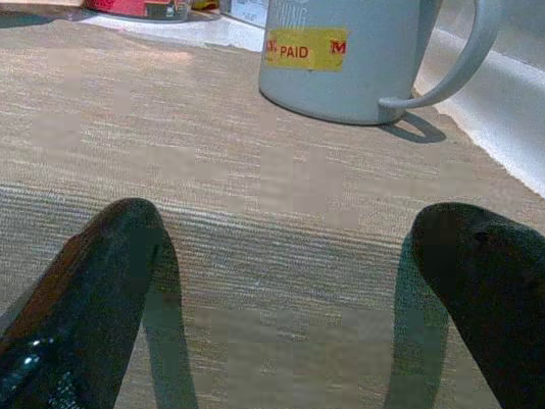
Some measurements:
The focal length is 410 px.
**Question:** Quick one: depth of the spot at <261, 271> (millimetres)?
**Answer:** 108

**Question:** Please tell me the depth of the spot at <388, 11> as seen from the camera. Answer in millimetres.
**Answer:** 155

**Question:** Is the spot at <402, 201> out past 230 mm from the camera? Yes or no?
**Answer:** No

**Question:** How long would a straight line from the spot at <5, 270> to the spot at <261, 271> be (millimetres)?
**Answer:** 71

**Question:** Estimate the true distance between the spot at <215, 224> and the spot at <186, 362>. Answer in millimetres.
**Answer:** 46

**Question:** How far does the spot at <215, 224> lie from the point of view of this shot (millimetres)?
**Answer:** 104

